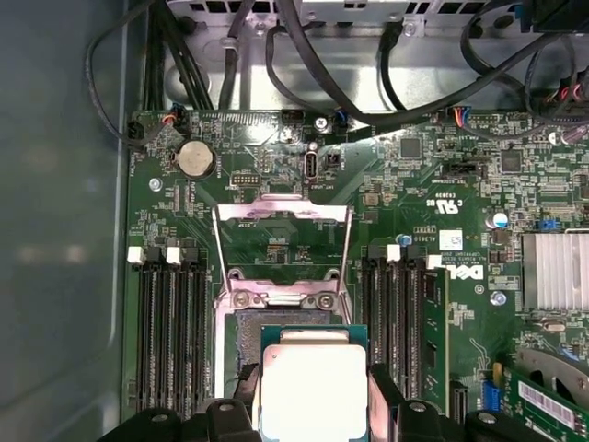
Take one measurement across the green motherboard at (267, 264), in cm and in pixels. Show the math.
Real size ≈ 22.0 cm
Endpoints: (129, 264), (523, 264)
Size in pixels = 523 − 129 = 394 px
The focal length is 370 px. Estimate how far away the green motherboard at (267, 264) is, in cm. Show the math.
Depth = focal length × real size / size in pixels = 370 × 22.0 / 394 = 20.7 cm
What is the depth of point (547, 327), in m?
0.203
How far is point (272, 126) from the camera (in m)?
0.212
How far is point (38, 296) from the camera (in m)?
0.140
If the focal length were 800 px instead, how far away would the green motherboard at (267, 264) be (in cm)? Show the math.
Depth = focal length × real size / size in pixels = 800 × 22.0 / 394 = 44.7 cm
